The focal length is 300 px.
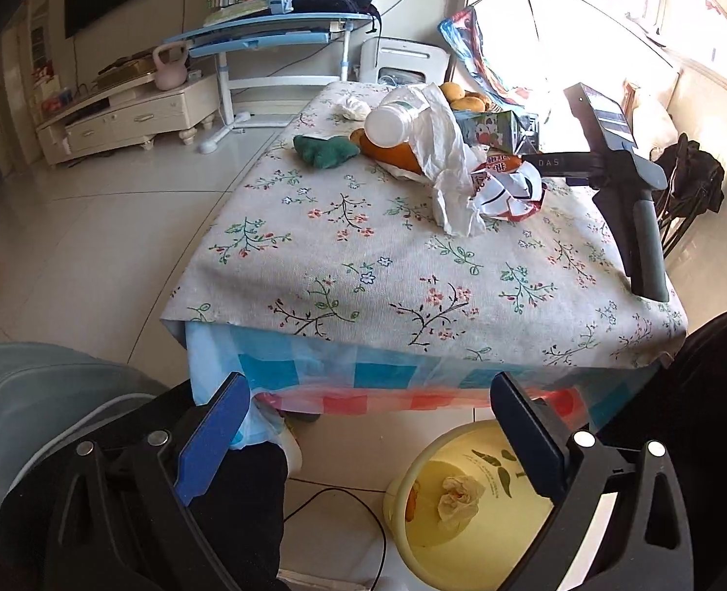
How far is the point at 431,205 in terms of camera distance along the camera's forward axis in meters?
0.243

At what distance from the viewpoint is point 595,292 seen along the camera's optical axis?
7.77 inches

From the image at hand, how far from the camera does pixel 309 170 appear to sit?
0.857 ft

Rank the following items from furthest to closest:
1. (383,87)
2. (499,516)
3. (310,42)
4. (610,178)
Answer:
1. (310,42)
2. (383,87)
3. (499,516)
4. (610,178)

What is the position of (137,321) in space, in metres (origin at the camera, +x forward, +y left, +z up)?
(0.610, 0.578, -0.070)

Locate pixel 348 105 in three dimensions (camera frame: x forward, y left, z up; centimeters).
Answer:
(34.6, 2.1, 25.3)

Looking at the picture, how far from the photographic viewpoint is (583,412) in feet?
0.974

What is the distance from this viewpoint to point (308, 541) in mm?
385

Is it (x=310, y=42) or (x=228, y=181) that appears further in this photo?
(x=228, y=181)

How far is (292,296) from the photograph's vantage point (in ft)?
0.620

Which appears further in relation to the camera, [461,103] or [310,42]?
[310,42]

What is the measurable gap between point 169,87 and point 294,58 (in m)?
0.615

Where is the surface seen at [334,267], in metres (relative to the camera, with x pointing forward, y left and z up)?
(0.189, 0.018, 0.018)

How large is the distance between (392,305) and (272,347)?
110 mm

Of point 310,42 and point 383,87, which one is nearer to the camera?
point 383,87

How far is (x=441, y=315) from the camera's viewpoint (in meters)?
0.185

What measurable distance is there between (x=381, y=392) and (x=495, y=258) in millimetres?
183

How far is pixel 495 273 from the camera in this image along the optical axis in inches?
7.88

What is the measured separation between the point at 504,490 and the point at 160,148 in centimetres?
181.6

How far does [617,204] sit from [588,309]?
0.113 metres

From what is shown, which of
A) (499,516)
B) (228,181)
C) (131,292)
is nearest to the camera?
(499,516)

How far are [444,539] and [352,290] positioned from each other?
0.496 m

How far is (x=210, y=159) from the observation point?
1075 mm
